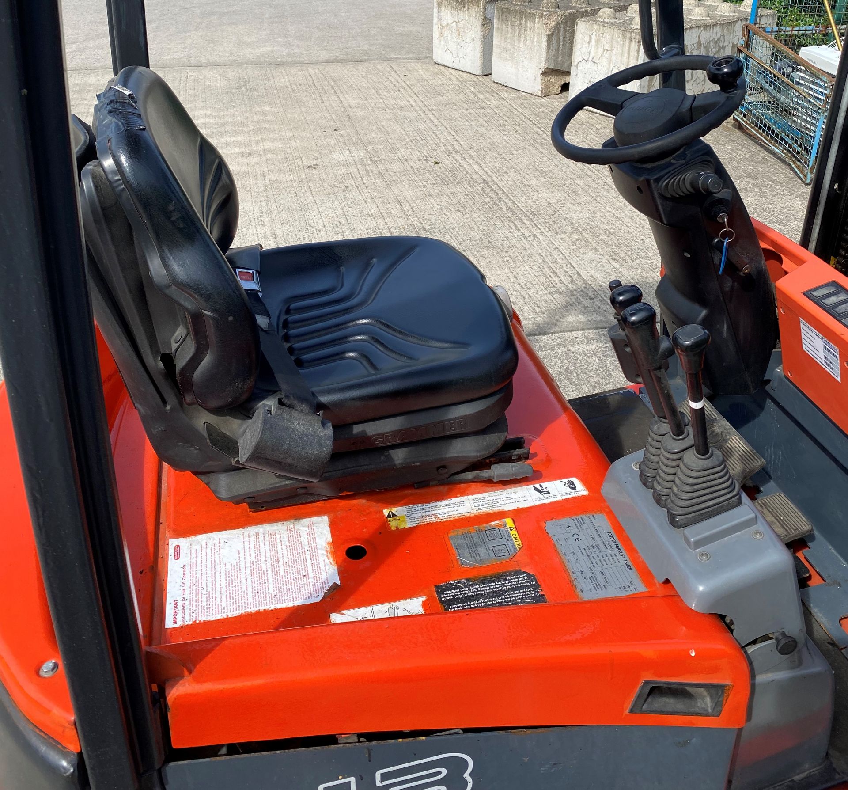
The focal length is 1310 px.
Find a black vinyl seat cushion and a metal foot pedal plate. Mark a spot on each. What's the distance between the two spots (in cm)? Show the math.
Black vinyl seat cushion: pixel (388, 325), depth ≈ 207.9 cm
Metal foot pedal plate: pixel (729, 444), depth ≈ 204.0 cm
Offset in the image plane ≈ 56.6 cm
Depth offset = 207.9 − 204.0 = 3.9 cm
Straight-line distance = √(offset in the image plane² + depth offset²) = √(56.6² + 3.9²) = 56.7 cm
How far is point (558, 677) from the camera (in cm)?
165.7
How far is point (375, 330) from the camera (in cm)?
207.4
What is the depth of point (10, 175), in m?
1.28
